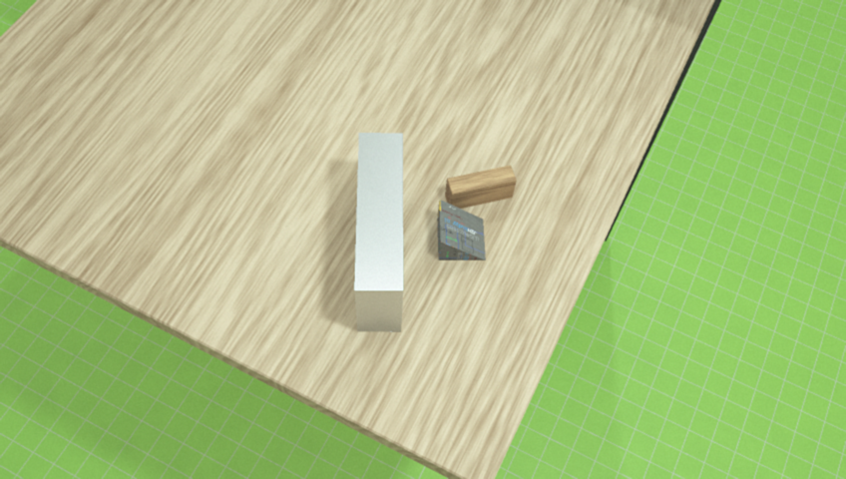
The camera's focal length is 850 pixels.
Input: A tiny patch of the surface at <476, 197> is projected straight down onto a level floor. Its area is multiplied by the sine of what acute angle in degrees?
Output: 0°.
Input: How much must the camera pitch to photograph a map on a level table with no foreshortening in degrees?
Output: 29°.
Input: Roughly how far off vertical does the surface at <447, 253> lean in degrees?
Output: 0°.
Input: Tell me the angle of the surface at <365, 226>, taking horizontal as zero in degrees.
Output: 0°.
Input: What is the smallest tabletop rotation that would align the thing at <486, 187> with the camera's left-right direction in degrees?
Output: 15°.
